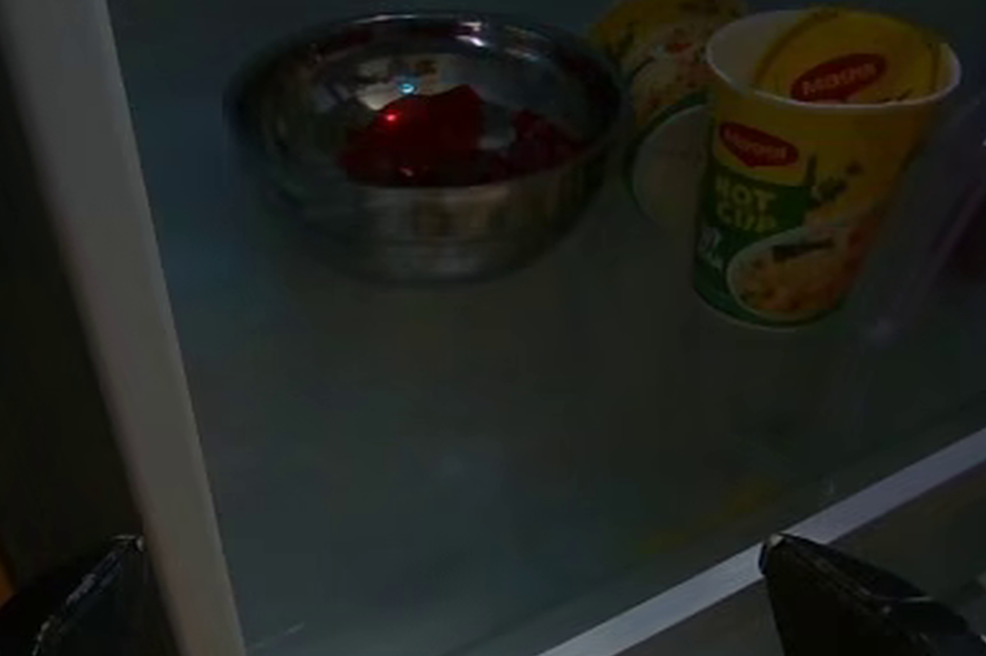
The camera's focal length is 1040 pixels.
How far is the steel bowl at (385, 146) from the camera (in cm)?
46.0
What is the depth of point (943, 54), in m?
0.368
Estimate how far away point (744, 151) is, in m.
0.396
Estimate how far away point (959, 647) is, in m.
0.080
